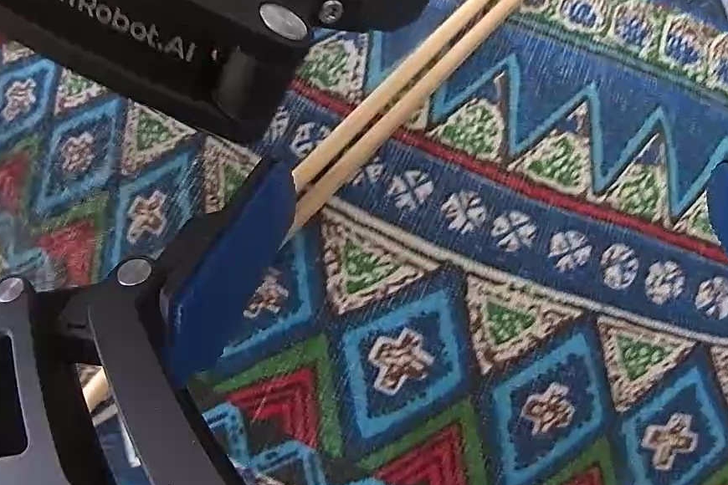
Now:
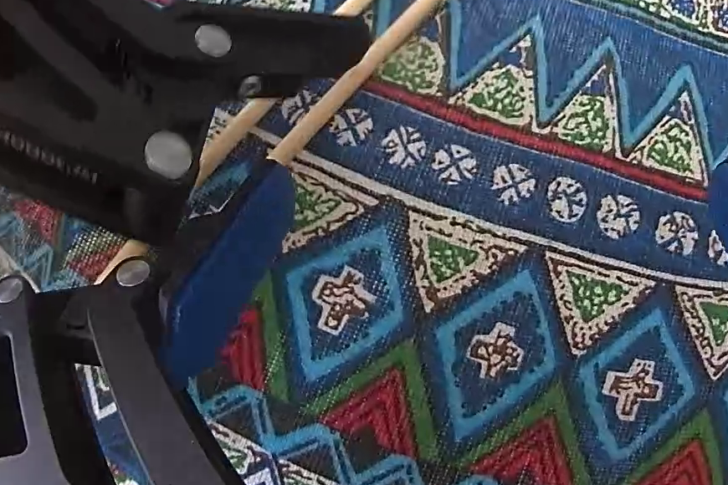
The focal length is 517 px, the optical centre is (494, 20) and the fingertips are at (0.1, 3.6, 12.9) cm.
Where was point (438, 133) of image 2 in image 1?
[497, 199]
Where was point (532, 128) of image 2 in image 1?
[588, 196]
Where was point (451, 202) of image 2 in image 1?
[510, 268]
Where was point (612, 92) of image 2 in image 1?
[663, 162]
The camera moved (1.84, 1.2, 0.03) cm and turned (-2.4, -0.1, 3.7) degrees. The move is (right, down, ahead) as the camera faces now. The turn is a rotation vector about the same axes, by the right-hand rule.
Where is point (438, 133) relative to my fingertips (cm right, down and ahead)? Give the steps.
In image 1: (497, 199)
Lens distortion: small
Without the rotation = (497, 199) rotated by (2.4, 0.1, -3.7) degrees = (509, 175)
Disparity in x = 509 − 438 = 71 px
Pixels from centre = 509 − 494 = 15 px
Depth = (focal length × move right − pixels from centre × move ahead) / disparity = (517 × 1.84 − 15 × 0.03) / 71 = (951.28 − 0.45) / 71 = 950.83 / 71 = 13.4 cm
Right of the camera = (x − centre x) × depth / focal length = (438 − 494) × 13.4 / 517 = -1.5 cm
Down from the camera = (y − centre y) × depth / focal length = (133 − 20) × 13.4 / 517 = 2.9 cm
From the fingertips = (right, down, depth) − fingertips = (-1.5, 2.9, 13.4) − (0.1, 3.6, 12.9) = (-1.6, -0.7, 0.5) cm
If I closed now, would that point be between the fingertips? maybe
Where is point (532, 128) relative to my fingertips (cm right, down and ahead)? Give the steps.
In image 1: (588, 196)
Lens distortion: too large to triangulate
Depth ≈ 13.4 cm
Right of the camera = (x − centre x) × depth / focal length = (532 − 494) × 13.4 / 517 = 1.0 cm
Down from the camera = (y − centre y) × depth / focal length = (128 − 20) × 13.4 / 517 = 2.8 cm
From the fingertips = (right, down, depth) − fingertips = (1.0, 2.8, 13.4) − (0.1, 3.6, 12.9) = (0.9, -0.8, 0.5) cm
If I closed now, would that point be between the fingertips? maybe
